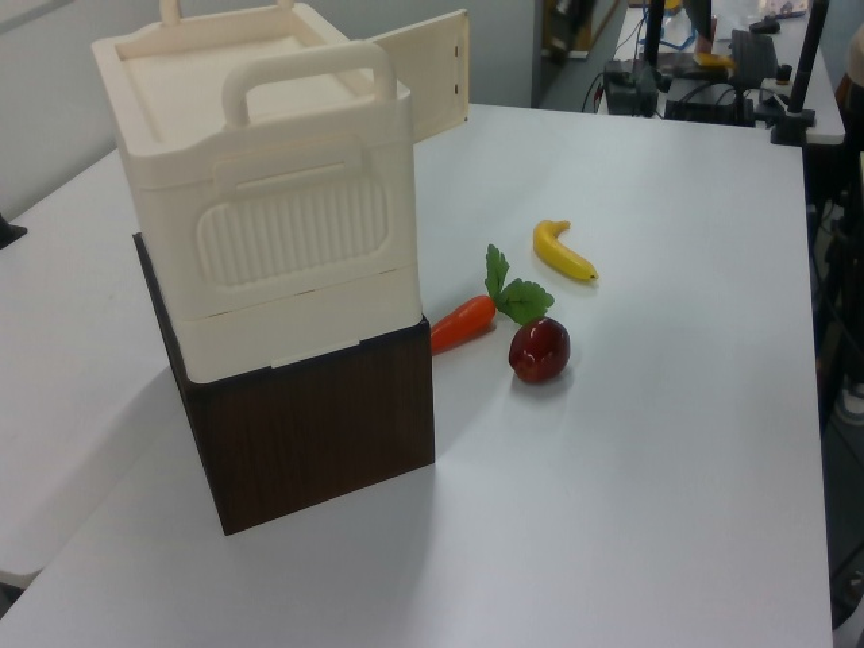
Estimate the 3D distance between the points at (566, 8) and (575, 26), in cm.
5.0
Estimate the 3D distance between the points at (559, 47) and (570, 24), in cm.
5.7
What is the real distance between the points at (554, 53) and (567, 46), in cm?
1.9
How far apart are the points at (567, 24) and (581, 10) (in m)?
0.04
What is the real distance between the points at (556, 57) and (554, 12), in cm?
8.9
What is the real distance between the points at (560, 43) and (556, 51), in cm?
1.2
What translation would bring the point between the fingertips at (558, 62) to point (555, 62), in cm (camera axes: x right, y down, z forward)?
-0.4, 0.2, -0.6
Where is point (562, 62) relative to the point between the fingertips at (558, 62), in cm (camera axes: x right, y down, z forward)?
0.4, 0.3, -1.0
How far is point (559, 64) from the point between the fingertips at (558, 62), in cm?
1.4
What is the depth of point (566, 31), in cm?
101.2
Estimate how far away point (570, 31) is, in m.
1.02
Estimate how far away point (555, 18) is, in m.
1.00
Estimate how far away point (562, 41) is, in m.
1.05
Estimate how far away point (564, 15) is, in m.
0.99
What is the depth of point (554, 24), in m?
1.01
